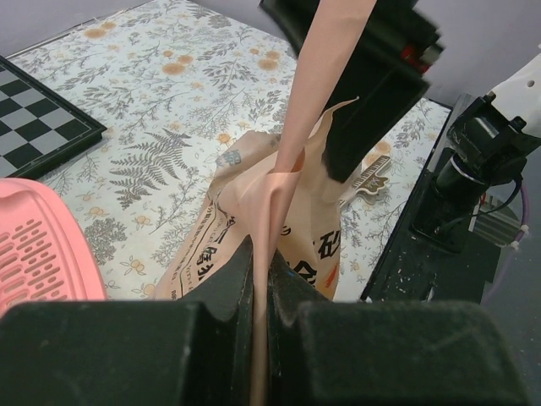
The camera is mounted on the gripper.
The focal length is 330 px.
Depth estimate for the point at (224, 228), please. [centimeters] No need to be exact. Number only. 16
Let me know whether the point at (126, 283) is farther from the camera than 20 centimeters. yes
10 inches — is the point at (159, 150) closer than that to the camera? no
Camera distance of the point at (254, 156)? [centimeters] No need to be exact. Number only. 22
